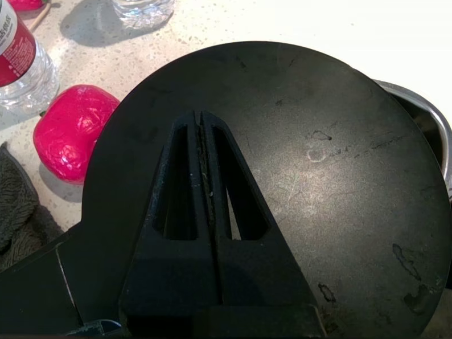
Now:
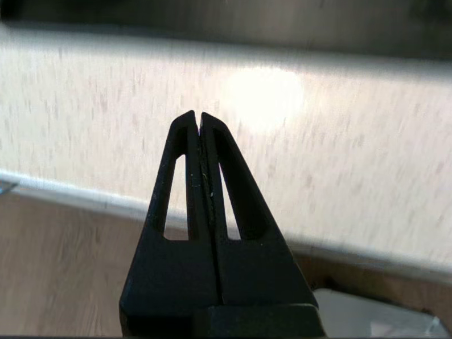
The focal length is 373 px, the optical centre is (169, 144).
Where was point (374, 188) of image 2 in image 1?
out of view
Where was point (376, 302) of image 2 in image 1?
out of view
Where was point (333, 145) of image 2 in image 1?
out of view
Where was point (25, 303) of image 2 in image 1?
out of view
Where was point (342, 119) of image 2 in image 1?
out of view
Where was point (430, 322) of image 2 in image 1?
out of view
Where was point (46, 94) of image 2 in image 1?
out of view
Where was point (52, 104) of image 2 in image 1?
out of view
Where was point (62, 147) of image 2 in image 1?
out of view
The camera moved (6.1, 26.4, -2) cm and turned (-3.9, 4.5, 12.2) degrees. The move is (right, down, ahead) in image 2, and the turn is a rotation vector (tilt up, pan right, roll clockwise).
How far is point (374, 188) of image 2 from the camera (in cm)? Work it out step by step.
Same point in image 1: out of view, so can't triangulate
Estimated depth ≈ 24.5 cm
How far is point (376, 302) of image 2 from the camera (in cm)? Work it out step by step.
Same point in image 1: out of view, so can't triangulate
Estimated depth ≈ 75.3 cm
